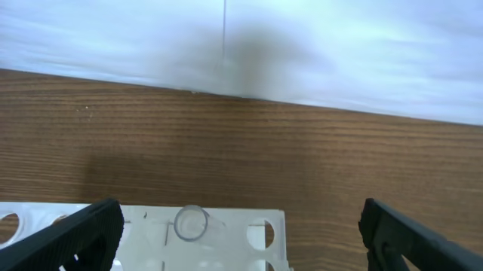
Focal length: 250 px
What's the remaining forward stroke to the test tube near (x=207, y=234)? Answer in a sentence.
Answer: Ignoring sideways offset, the test tube near (x=207, y=234) is ahead of the fingertips along the approach axis by 32 millimeters.
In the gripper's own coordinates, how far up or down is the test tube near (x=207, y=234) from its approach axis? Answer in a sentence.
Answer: In the eye-in-hand camera, the up/down gap between the gripper's aim and the test tube near (x=207, y=234) is 50 millimeters down.
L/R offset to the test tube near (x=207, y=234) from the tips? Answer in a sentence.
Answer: Measured sideways from the fingers, the position of the test tube near (x=207, y=234) is 21 millimeters left.
